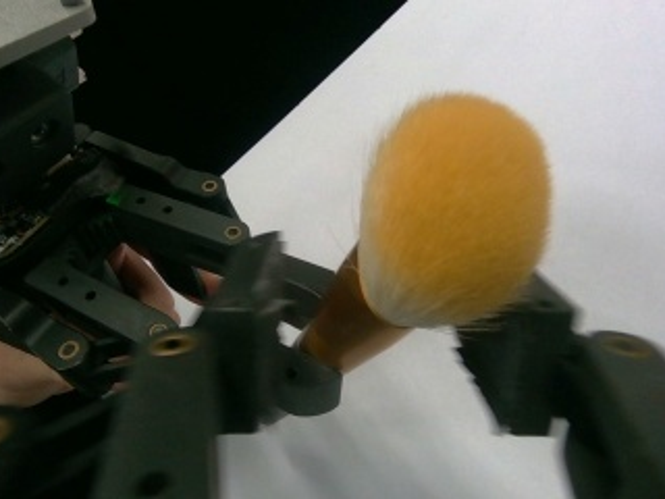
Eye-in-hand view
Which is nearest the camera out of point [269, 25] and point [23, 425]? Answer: point [23, 425]
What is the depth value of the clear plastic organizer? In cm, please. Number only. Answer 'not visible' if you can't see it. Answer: not visible
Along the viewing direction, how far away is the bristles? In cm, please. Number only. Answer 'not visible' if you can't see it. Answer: 6
